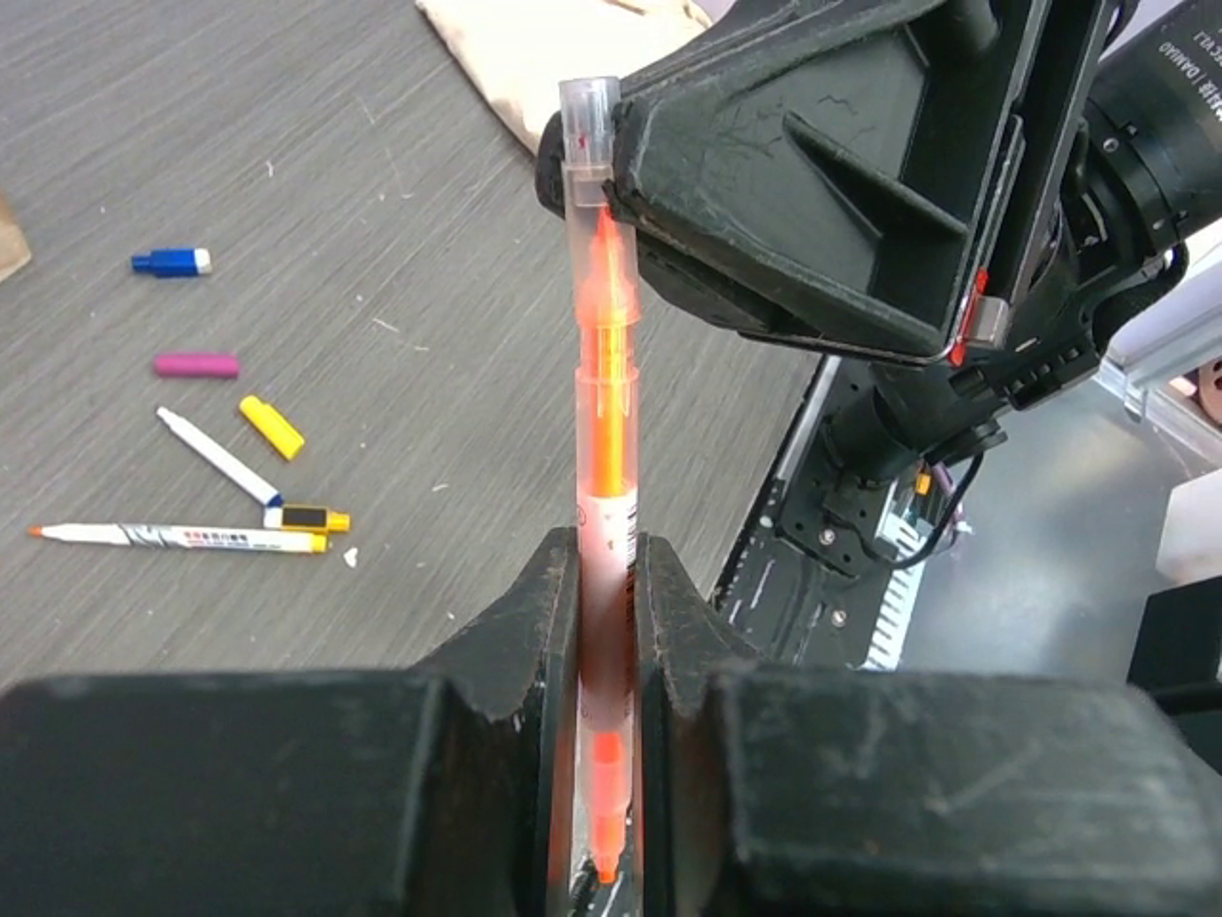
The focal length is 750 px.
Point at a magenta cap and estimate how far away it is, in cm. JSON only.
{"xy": [172, 363], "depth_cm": 40.8}
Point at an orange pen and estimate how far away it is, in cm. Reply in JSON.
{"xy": [600, 243], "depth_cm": 10.8}
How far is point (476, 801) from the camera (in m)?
0.052
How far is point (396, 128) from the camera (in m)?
0.544
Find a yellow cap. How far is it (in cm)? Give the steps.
Pixel: (264, 419)
Opposite edges: (245, 398), (299, 452)
Span in pixels = √((299 − 245)² + (452 − 398)²) = 76 px
Real span ≈ 4.3 cm
Distance = focal length × real span ÷ span in pixels = 750 × 4.3 ÷ 76 = 42.4 cm
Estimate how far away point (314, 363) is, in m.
0.447
